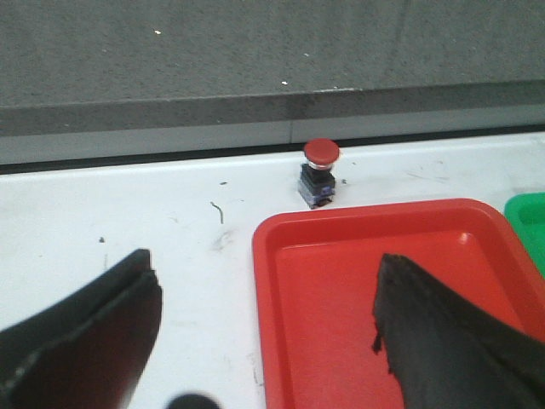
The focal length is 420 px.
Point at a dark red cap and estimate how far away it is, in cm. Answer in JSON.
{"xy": [322, 151], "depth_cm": 43.7}
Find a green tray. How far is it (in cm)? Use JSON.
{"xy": [524, 209], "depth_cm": 45.4}
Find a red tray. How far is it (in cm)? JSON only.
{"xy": [317, 257], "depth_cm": 43.4}
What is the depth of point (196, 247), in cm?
44.4
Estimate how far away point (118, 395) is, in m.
0.092
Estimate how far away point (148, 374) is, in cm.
35.6
